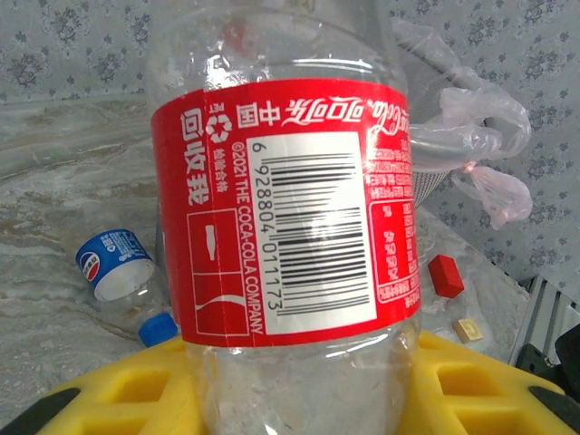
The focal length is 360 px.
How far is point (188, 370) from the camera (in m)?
0.068
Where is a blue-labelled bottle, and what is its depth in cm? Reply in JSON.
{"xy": [128, 283], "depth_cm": 32.3}
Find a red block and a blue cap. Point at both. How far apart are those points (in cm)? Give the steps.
Red block: at (446, 276), depth ≈ 52.8 cm
Blue cap: at (158, 330), depth ≈ 30.6 cm
Offset in the image plane ≈ 34.5 cm
Depth offset = 52.8 − 30.6 = 22.2 cm
Total distance = √(offset in the image plane² + depth offset²) = √(34.5² + 22.2²) = 41.0 cm
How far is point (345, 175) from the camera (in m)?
0.062
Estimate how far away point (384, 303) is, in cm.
6.4
